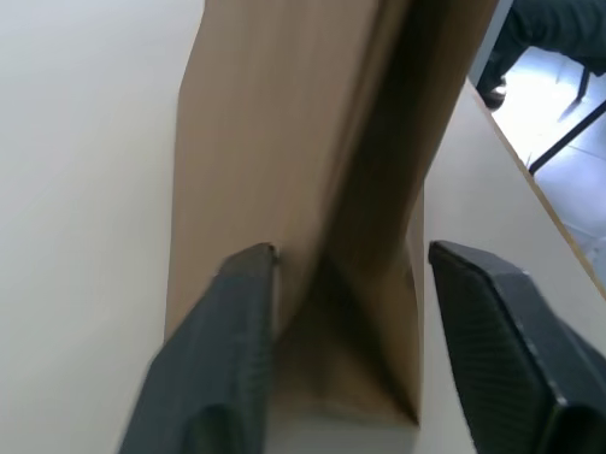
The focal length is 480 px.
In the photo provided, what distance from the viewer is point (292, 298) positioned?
0.293 ft

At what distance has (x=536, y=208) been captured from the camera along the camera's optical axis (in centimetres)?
22.8

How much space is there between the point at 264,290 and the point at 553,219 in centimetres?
19.3

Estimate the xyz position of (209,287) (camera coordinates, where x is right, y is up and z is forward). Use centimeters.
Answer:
(-1.5, -1.0, 7.7)

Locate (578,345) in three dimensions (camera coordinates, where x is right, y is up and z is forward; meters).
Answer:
(0.038, -0.016, 0.065)

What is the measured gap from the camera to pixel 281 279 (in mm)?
88

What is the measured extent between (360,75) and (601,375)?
55 millimetres

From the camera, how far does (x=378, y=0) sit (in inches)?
2.80

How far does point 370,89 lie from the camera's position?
76 mm

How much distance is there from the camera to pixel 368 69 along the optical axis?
0.074m

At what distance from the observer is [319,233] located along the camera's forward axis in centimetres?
8.6

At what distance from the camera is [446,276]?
3.46 inches

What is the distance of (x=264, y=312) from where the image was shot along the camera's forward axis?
0.231 feet

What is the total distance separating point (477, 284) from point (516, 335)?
13 millimetres

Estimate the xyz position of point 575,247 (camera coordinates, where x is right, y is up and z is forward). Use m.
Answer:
(0.120, -0.009, 0.209)
